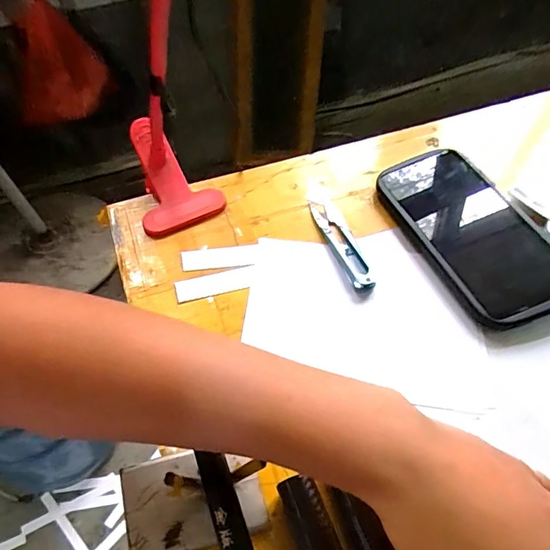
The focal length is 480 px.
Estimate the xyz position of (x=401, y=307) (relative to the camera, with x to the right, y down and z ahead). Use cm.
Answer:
(9.3, 2.5, 36.2)

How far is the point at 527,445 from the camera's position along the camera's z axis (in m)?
0.302

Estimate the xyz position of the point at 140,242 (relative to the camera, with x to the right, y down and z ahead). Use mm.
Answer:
(-113, -27, 393)

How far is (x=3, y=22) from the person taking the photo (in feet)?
3.565

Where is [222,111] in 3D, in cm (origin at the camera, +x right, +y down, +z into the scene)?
(-15.5, -47.3, 142.0)

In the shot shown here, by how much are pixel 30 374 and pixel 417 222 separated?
31.1 cm

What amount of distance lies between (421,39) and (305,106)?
0.485 metres

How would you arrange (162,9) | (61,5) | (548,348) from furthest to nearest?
(61,5) > (548,348) > (162,9)

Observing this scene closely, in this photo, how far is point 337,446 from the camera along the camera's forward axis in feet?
0.657

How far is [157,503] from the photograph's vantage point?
0.885 feet

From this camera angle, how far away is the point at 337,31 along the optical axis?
4.737 feet

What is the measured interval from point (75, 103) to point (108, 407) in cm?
130.5

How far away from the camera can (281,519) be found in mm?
272

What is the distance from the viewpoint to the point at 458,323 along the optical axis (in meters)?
0.351

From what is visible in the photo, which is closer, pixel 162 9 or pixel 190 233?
pixel 162 9

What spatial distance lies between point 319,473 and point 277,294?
17.3cm

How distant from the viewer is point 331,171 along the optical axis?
1.483 ft

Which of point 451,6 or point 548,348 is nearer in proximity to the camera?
point 548,348

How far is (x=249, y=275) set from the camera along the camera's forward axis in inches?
14.79

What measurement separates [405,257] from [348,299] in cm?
6.2

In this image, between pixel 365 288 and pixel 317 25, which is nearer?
pixel 365 288

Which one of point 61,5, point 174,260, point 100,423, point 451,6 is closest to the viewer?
point 100,423

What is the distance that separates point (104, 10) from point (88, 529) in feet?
3.883
